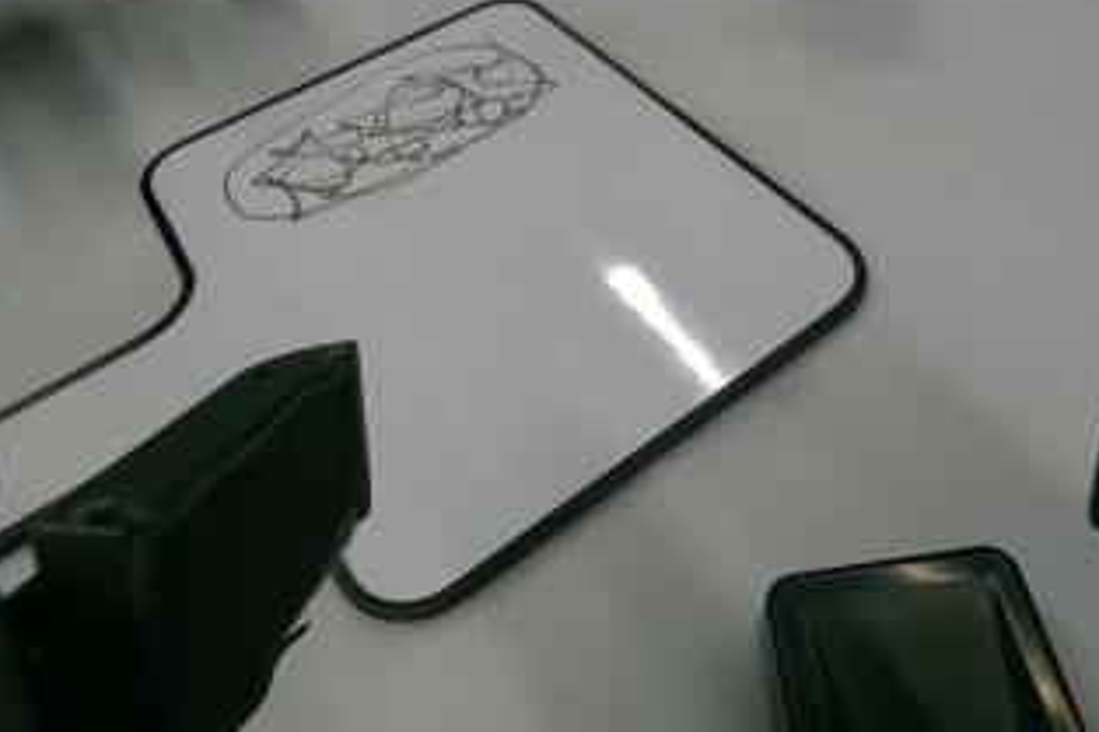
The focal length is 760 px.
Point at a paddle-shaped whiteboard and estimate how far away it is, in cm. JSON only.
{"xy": [467, 211], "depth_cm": 24.1}
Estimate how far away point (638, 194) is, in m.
0.240
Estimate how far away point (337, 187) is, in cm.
25.2
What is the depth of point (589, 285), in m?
0.219
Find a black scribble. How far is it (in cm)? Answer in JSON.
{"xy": [446, 96], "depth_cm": 27.7}
